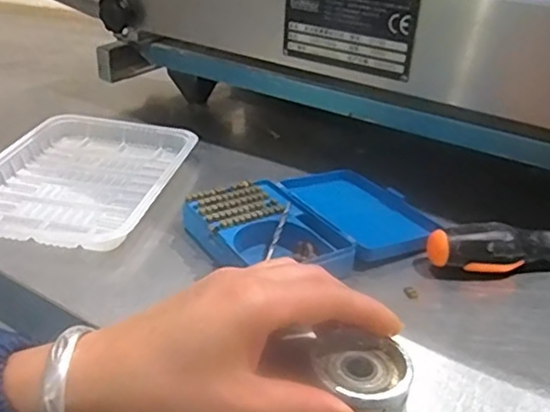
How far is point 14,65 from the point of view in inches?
28.54

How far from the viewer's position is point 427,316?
35.6 cm

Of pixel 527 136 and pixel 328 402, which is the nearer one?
pixel 328 402

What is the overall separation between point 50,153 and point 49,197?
7.7 cm

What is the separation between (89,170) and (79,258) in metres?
0.129

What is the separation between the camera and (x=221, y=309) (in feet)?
0.858

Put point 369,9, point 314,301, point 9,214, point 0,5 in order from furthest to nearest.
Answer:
point 0,5
point 369,9
point 9,214
point 314,301

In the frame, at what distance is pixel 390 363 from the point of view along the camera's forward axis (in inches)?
11.70

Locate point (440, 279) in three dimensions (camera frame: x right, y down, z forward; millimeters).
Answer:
(103, 46, 391)

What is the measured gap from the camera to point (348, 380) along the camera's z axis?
28.8 cm

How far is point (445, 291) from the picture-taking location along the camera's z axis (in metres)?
0.382

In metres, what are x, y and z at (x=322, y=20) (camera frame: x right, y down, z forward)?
(0.037, -0.145, 0.486)

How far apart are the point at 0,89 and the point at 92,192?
0.301 meters

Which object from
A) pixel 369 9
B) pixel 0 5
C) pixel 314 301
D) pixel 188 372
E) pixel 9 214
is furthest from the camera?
pixel 0 5

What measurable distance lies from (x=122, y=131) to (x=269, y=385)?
337mm

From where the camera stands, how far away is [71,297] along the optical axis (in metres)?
0.349

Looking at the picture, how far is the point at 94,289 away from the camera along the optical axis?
1.173 ft

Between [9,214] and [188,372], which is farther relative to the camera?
[9,214]

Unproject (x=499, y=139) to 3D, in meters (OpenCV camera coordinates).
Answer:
(0.170, -0.050, 0.477)

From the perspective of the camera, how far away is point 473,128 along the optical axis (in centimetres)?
48.5

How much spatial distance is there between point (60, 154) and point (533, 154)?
377mm

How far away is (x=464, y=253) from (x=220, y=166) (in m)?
0.226

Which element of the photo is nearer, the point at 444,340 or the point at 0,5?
the point at 444,340
